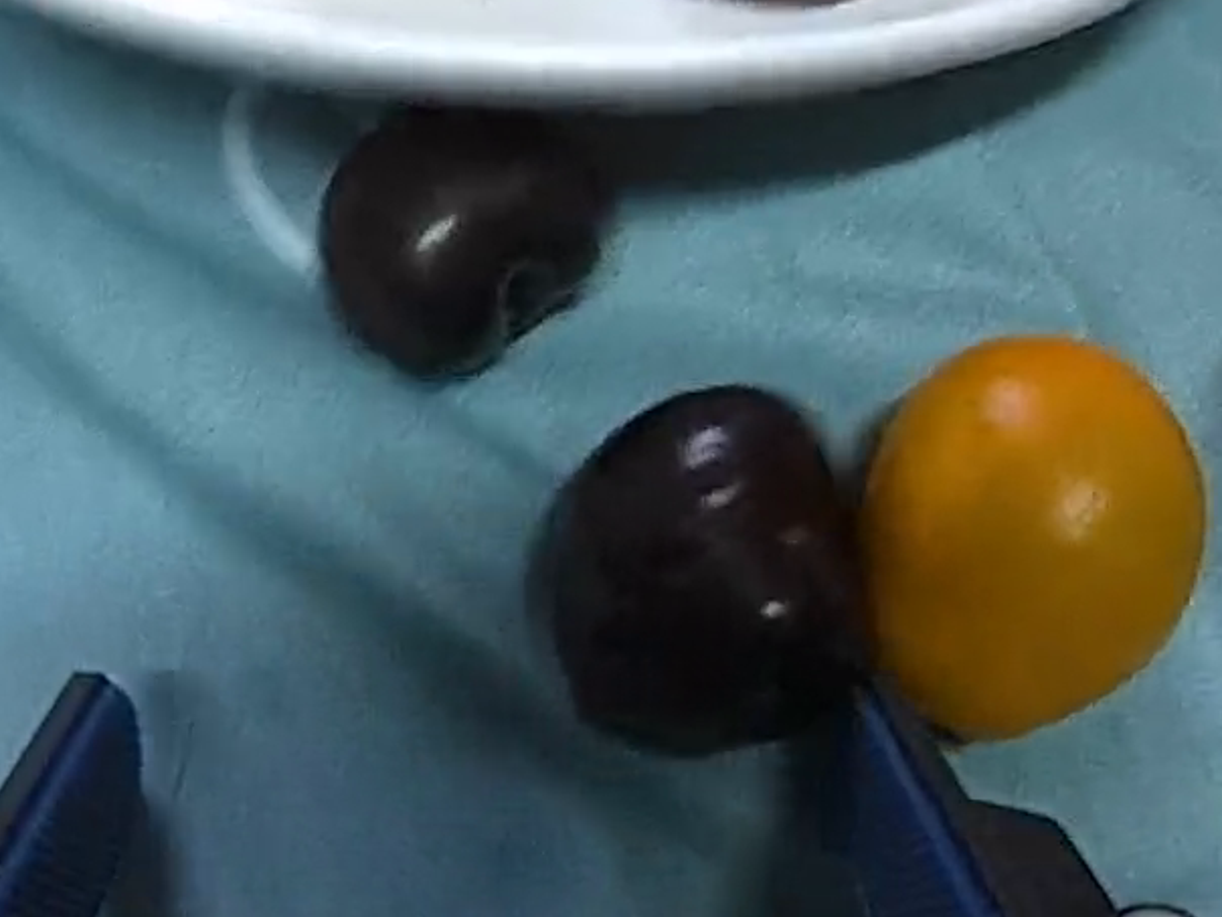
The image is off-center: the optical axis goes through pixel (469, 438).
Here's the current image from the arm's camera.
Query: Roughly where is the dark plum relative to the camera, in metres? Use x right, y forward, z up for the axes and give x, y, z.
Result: (0.019, 0.112, -0.018)
